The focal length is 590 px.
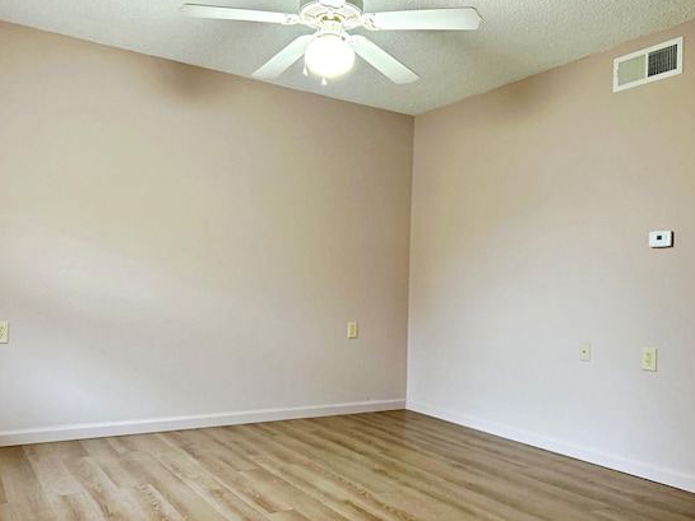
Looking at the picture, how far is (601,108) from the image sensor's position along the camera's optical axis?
3.39 m

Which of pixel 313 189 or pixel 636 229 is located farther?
pixel 313 189

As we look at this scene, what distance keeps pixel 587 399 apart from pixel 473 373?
0.88 metres

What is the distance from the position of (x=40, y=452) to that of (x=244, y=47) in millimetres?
2507

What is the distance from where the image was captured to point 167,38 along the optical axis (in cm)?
335

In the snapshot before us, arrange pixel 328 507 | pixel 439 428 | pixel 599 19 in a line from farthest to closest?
pixel 439 428 → pixel 599 19 → pixel 328 507

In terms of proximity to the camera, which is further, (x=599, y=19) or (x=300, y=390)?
(x=300, y=390)

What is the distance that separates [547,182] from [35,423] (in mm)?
3305

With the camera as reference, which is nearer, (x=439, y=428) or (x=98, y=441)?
(x=98, y=441)

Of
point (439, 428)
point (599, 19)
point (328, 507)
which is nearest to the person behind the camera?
point (328, 507)

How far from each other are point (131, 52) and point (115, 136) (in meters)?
0.53

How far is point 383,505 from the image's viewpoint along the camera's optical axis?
2482mm

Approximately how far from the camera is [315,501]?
8.16 feet

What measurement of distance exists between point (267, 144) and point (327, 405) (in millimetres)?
1902

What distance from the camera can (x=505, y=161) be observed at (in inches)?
156

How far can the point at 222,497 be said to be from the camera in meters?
2.48

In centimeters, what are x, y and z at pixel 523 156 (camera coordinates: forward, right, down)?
(383, 112, -67)

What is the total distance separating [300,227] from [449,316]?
1264mm

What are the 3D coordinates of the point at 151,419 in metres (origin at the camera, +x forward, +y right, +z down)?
(3.54, -1.21, 0.98)

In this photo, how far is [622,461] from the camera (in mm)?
3115

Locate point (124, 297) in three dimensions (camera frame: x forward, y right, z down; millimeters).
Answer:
(3488, -1346, 223)

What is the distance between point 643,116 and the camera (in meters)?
3.18

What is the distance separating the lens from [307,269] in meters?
4.21
